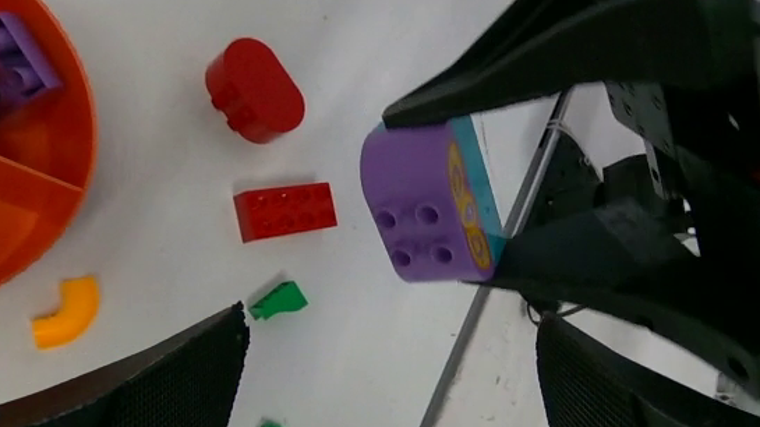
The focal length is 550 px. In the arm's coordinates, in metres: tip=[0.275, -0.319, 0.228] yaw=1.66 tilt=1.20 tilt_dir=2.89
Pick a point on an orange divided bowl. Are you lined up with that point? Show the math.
Orange divided bowl: pixel (23, 222)
Going straight down, the gripper lands at: (158, 336)
Gap right in the picture ≈ -0.074 m
Gap up in the picture ≈ 0.050 m
Picture right, in the arm's axes = (cos(yaw), sin(yaw)) = (cos(1.66), sin(1.66)) = (-0.089, 0.996)
Picture up, in the arm's axes = (-sin(yaw), cos(yaw)) = (-0.996, -0.089)
Move = gap right × picture right + gap up × picture up = -0.074 × (-0.089, 0.996) + 0.050 × (-0.996, -0.089) = (-0.043, -0.078) m
Goal = tip + move = (0.275, -0.319) + (-0.043, -0.078) = (0.232, -0.397) m
Distance to move = √((-0.043)² + (-0.078)²) = 0.089 m
Lined up (within 0.02 m)? 0.089 ≥ 0.02, so no
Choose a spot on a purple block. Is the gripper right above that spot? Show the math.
Purple block: pixel (428, 211)
Going straight down, the gripper lands at: (158, 336)
Gap right in the picture ≈ 0.025 m
Gap up in the picture ≈ 0.037 m
Picture right, in the arm's axes = (cos(yaw), sin(yaw)) = (cos(1.66), sin(1.66)) = (-0.089, 0.996)
Picture up, in the arm's axes = (-sin(yaw), cos(yaw)) = (-0.996, -0.089)
Move = gap right × picture right + gap up × picture up = 0.025 × (-0.089, 0.996) + 0.037 × (-0.996, -0.089) = (-0.039, 0.022) m
Goal = tip + move = (0.275, -0.319) + (-0.039, 0.022) = (0.236, -0.297) m
Distance to move = √((-0.039)² + 0.022²) = 0.045 m
Lined up (within 0.02 m)? 0.045 ≥ 0.02, so no
